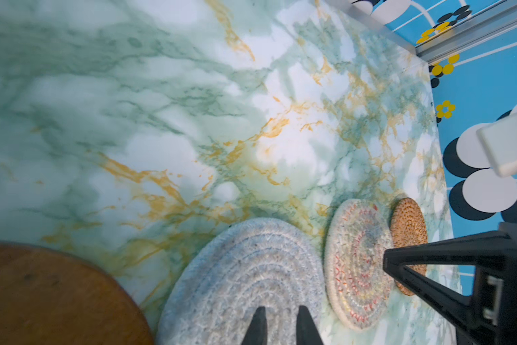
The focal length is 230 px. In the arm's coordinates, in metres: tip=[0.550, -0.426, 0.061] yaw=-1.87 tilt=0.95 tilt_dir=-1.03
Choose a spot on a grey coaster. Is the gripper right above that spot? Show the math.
Grey coaster: pixel (240, 280)
Where the gripper would land: (239, 303)
Error right in the image: about 0.000 m
Error up in the image: about 0.010 m
Image right, in the arm's axes = (cos(yaw), sin(yaw)) = (cos(-1.87), sin(-1.87)) = (-0.295, -0.956)
Image up, in the arm's axes = (-sin(yaw), cos(yaw)) = (0.956, -0.295)
Move = error right * image right + error up * image up = 0.000 * (-0.295, -0.956) + 0.010 * (0.956, -0.295) = (0.010, -0.003) m
New position = tip + move = (0.550, -0.426) + (0.010, -0.003) = (0.560, -0.429) m
Distance to move = sqrt(0.010^2 + (-0.003)^2) = 0.010 m
Lined up (within 0.02 m)? 0.010 < 0.02, so yes
